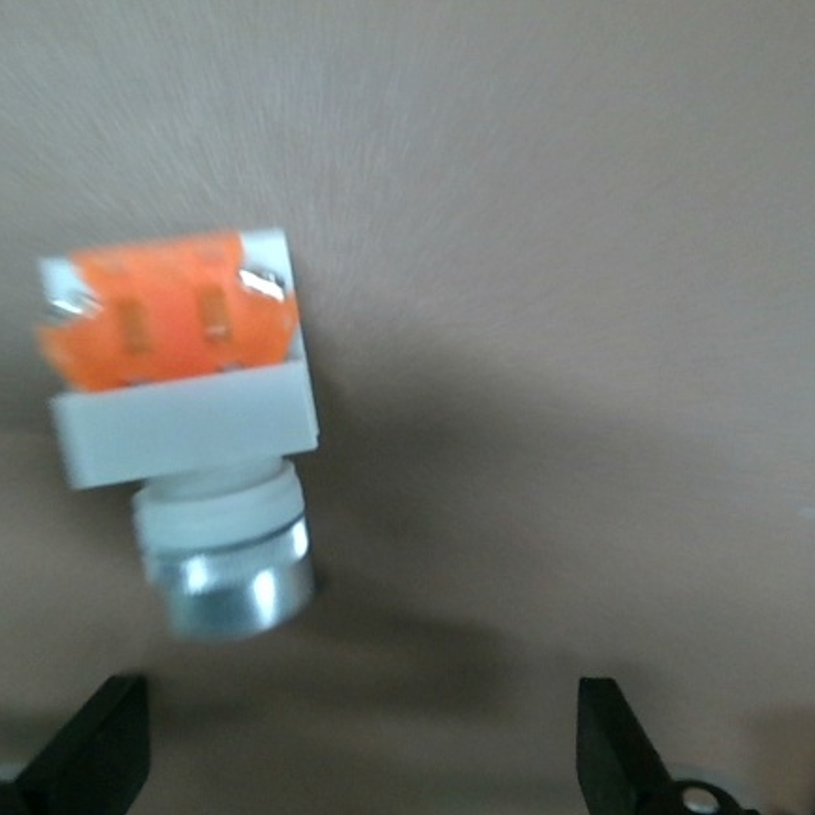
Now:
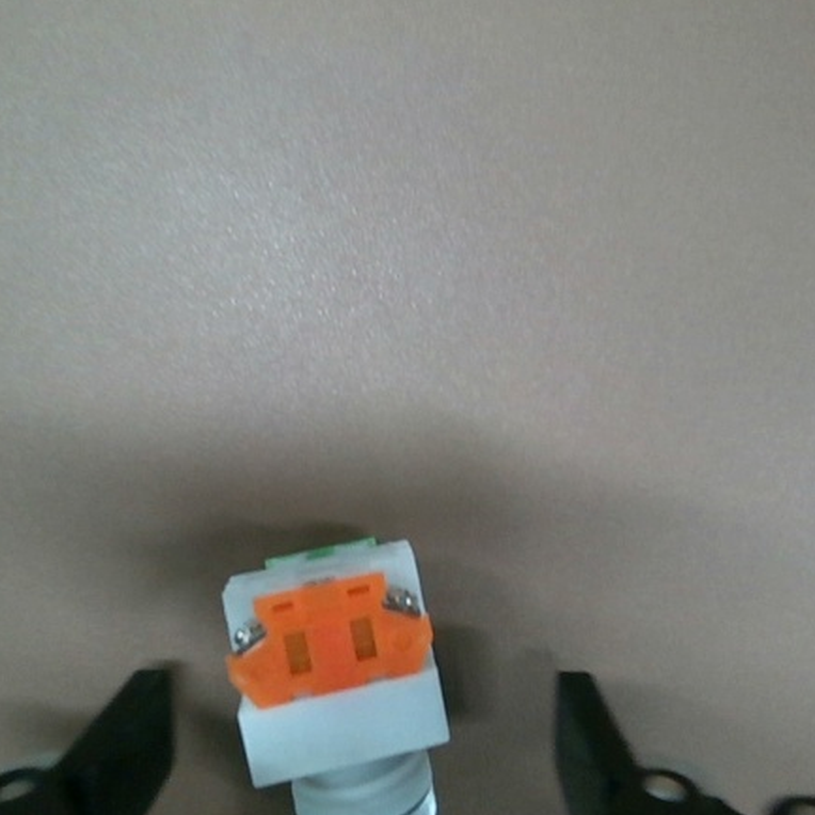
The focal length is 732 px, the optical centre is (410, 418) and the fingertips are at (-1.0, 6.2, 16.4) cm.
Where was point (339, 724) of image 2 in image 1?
[182, 414]
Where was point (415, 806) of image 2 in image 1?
[277, 531]
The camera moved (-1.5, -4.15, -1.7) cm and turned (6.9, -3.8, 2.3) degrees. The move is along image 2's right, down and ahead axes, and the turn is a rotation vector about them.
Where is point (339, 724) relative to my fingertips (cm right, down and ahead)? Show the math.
In image 1: (182, 414)
Lens distortion: small
Corrected for the turn = (182, 414) rotated by (-6.9, 3.8, -2.3) degrees = (235, 510)
Disparity in y = 510 - 724 = -214 px
Pixels from centre = 510 - 418 = 92 px
Depth = (focal length * move down - pixels from centre * move ahead) / disparity = (732 * (-4.15) - 92 * (-1.7)) / (-214) = (-3037.8 - (-156.4)) / (-214) = -2881.4 / (-214) = 13.5 cm
Right of the camera = (x - centre x) * depth / focal length = (339 - 410) * 13.5 / 732 = -1.3 cm
Down from the camera = (y - centre y) * depth / focal length = (724 - 418) * 13.5 / 732 = 5.6 cm
From the fingertips = (right, down, depth) - fingertips = (-1.3, 5.6, 13.5) - (-1.0, 6.2, 16.4) = (-0.3, -0.6, -2.9) cm
Would closing now pinch that exact spot? maybe
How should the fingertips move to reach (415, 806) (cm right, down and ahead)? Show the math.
In image 1: (277, 531)
Lens distortion: small
Corrected for the turn = (277, 531) rotated by (-6.9, 3.8, -2.3) degrees = (330, 626)
Disparity in y = 626 - 806 = -180 px
Pixels from centre = 626 - 418 = 208 px
Depth = (focal length * move down - pixels from centre * move ahead) / disparity = (732 * (-4.15) - 208 * (-1.7)) / (-180) = (-3037.8 - (-353.6)) / (-180) = -2684.2 / (-180) = 14.9 cm
Right of the camera = (x - centre x) * depth / focal length = (415 - 410) * 14.9 / 732 = 0.1 cm
Down from the camera = (y - centre y) * depth / focal length = (806 - 418) * 14.9 / 732 = 7.9 cm
From the fingertips = (right, down, depth) - fingertips = (0.1, 7.9, 14.9) - (-1.0, 6.2, 16.4) = (1.1, 1.7, -1.5) cm
Would closing now pinch that exact spot? maybe
